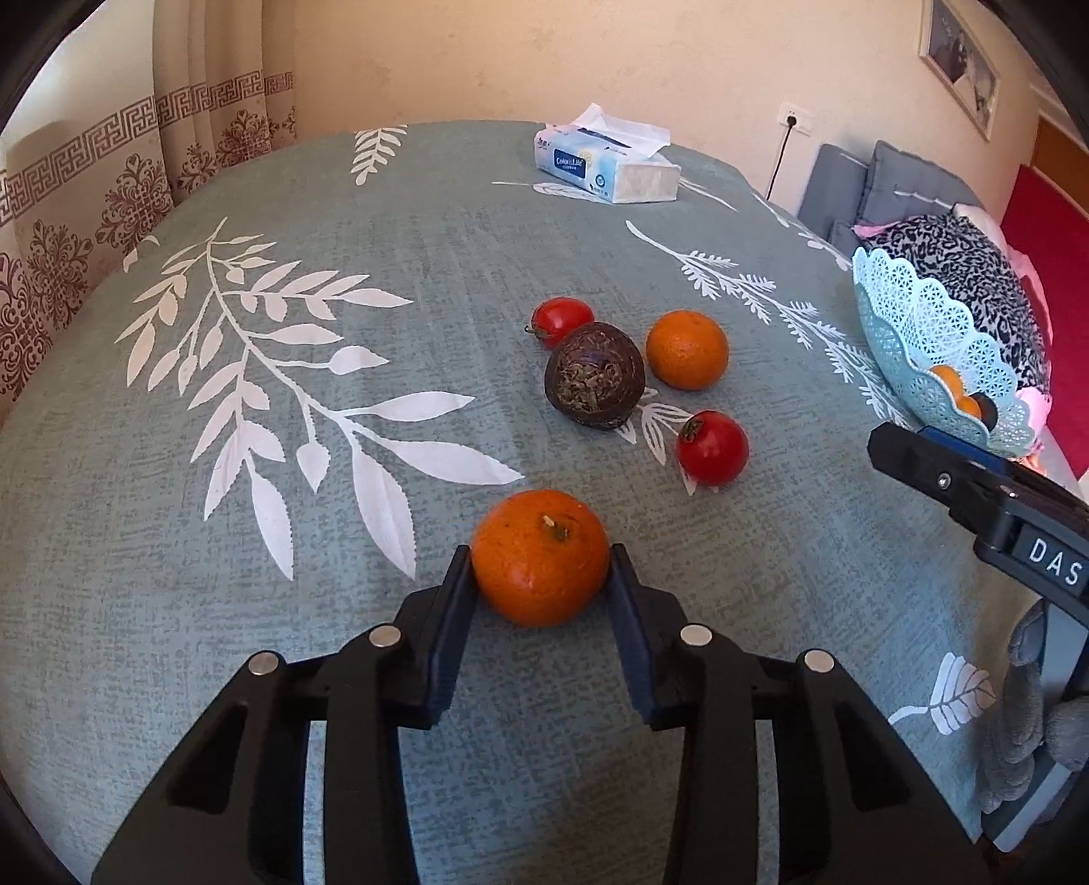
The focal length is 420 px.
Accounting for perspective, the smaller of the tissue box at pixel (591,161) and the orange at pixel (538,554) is the orange.
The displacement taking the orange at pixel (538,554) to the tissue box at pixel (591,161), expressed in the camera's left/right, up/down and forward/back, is 1.8 inches right, 11.0 inches up and 8.1 inches forward.
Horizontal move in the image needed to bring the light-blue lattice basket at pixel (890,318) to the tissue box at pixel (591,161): left.
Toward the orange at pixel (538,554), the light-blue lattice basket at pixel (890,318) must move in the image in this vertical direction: down.
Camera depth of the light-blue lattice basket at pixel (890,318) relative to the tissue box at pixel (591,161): closer.
